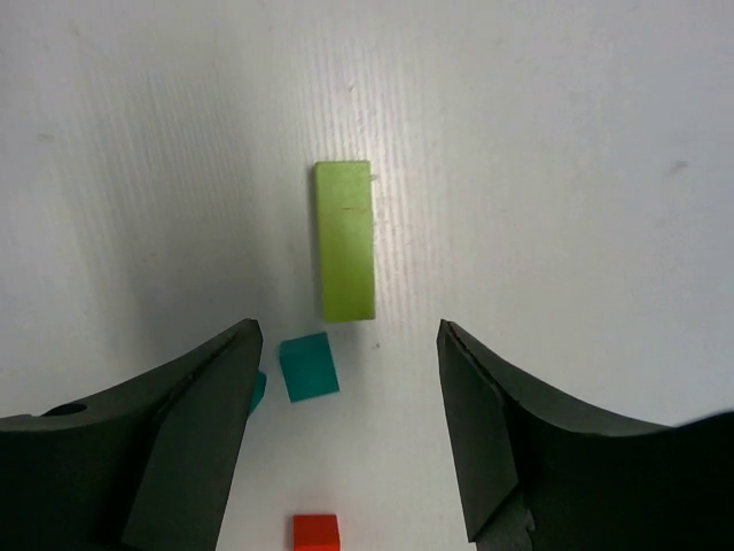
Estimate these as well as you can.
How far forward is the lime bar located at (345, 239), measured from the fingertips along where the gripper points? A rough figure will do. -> 0.06 m
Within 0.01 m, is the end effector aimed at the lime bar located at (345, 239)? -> No
